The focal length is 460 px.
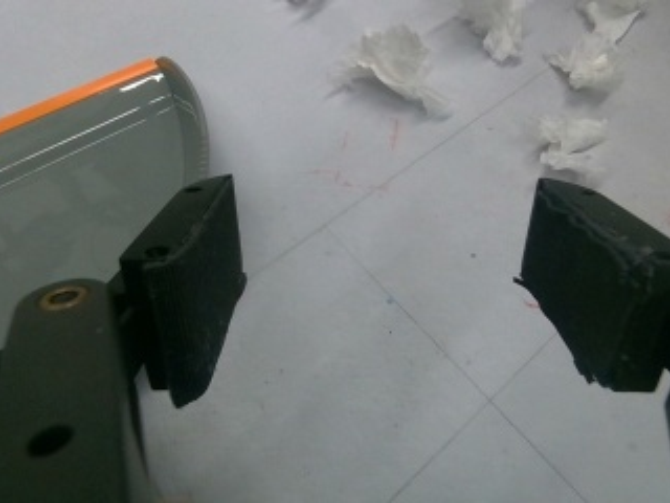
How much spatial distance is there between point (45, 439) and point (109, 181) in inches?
6.79

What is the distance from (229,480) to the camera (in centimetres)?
14.6

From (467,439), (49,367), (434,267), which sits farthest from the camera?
(434,267)

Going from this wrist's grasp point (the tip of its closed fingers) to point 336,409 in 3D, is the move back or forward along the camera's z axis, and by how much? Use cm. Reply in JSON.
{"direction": "forward", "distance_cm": 4.9}

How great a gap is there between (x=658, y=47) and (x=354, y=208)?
0.195 metres

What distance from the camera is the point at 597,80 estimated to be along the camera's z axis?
0.721 feet

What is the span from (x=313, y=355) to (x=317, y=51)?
0.165m

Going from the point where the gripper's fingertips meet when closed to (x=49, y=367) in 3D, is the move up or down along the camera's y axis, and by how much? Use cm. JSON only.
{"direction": "down", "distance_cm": 2.0}

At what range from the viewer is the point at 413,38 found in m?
0.203

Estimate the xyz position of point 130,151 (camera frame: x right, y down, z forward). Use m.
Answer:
(-0.093, -0.046, 0.212)

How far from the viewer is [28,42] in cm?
25.3

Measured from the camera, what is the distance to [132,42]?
0.251 m

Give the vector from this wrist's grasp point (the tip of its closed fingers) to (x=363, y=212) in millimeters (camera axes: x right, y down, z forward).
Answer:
(2, -12, 87)

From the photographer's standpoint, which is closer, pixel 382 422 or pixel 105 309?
pixel 105 309

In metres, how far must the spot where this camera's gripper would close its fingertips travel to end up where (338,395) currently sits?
0.075

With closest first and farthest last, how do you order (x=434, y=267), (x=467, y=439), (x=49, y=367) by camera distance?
(x=49, y=367)
(x=467, y=439)
(x=434, y=267)

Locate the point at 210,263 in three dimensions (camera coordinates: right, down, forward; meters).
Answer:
(-0.024, 0.002, 0.091)

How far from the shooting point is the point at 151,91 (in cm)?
22.6

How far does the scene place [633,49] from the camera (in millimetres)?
237

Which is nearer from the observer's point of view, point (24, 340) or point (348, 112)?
point (24, 340)

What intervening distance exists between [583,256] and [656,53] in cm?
22.2

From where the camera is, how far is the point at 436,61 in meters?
0.238

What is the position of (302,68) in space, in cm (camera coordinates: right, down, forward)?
(-1.7, -9.6, 23.8)

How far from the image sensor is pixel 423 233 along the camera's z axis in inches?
7.42

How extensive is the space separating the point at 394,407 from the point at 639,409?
0.085 metres

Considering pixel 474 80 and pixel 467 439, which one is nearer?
pixel 467 439

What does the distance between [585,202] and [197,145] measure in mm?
167
